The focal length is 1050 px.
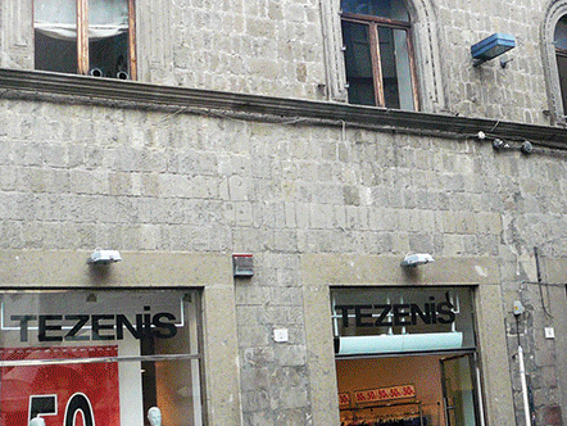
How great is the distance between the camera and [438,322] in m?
14.1

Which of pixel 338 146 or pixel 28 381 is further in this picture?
pixel 338 146

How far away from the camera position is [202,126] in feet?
41.2

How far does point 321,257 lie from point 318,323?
0.82 m

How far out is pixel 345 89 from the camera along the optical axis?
1377 centimetres

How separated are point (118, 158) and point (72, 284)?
4.93 feet

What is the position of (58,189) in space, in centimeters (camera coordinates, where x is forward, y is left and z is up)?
(1157, 241, 26)

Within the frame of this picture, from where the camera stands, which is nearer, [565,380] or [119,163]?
[119,163]

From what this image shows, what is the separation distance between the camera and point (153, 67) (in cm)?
1242

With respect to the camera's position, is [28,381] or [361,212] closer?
[28,381]

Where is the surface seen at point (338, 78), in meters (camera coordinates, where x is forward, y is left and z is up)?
(13.76, -0.72, 1.76)

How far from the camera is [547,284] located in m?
14.9

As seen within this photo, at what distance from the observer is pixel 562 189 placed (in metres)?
15.4

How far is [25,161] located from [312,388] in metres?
4.24

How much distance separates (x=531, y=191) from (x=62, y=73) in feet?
22.9

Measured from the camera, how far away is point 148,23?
12564 millimetres

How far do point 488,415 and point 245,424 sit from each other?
142 inches

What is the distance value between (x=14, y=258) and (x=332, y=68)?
4.85m

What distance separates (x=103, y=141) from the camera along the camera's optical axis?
11.9 meters

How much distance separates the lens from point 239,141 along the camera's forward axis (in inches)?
502

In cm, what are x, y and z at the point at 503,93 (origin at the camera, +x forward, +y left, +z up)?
(1521, -323, 176)
